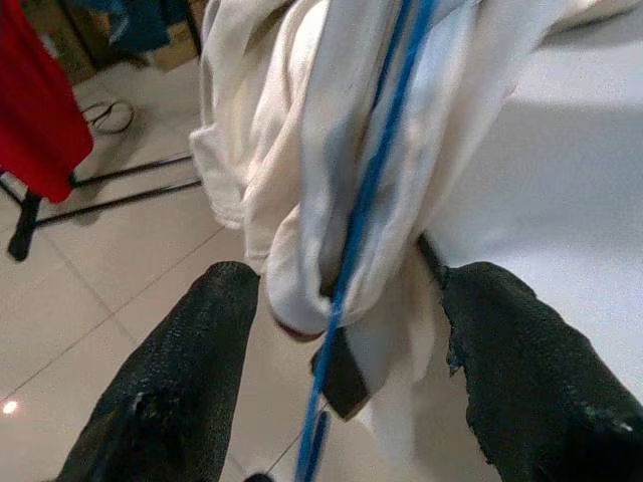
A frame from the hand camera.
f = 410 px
Q: Estimate, in the real 3D scene, the distance from the point at (x=216, y=187) to the point at (x=253, y=28). No need to be exact.
A: ~5 inches
Q: How far back from the lens is the point at (x=222, y=281)? No need to be exact.
A: Looks like 3 inches.
Q: How far would I have to move to get from the point at (x=269, y=58) to the point at (x=208, y=142) in a straight line? No need to be exact.
A: Around 3 inches.
